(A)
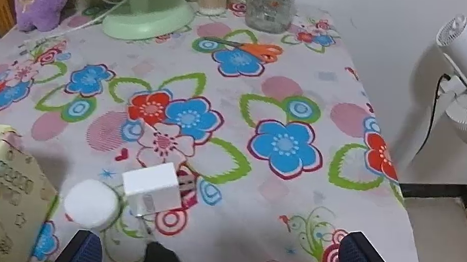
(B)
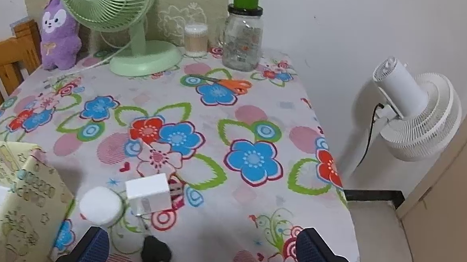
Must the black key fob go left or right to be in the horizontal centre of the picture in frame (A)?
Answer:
right
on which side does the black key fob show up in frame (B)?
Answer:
left
